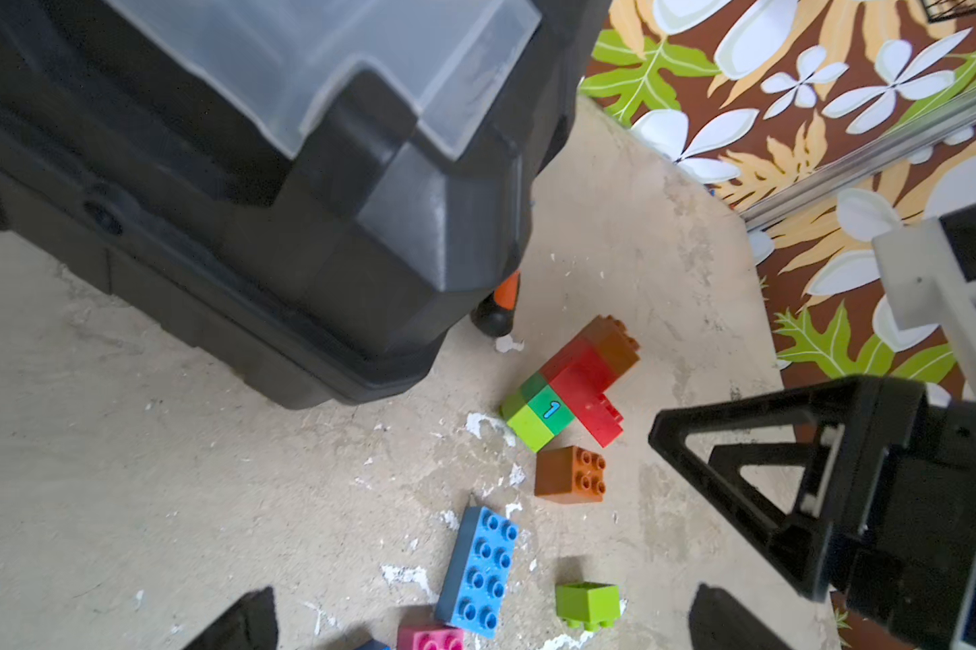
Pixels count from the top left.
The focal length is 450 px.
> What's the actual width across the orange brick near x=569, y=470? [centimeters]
4.8 cm
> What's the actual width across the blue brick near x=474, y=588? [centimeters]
3.7 cm
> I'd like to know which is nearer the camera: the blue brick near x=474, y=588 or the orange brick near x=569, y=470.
the blue brick
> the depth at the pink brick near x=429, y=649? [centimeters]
24.0 cm
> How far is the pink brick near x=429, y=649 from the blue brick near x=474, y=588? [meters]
0.038 m
